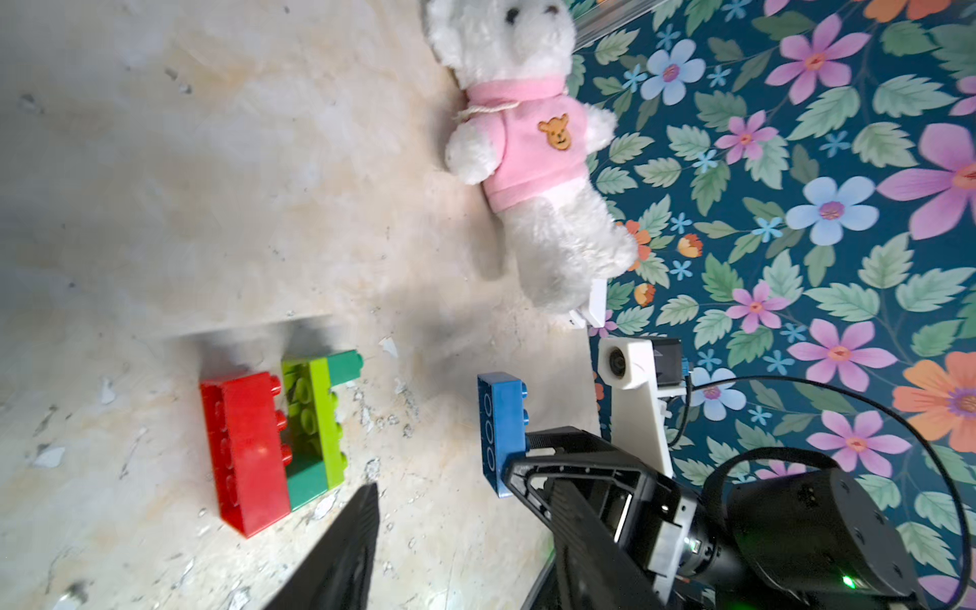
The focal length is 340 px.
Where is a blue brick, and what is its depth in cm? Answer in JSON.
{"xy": [503, 392], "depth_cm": 18.6}
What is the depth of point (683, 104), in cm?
55.2
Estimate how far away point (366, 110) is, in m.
0.258
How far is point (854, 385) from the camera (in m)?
0.484
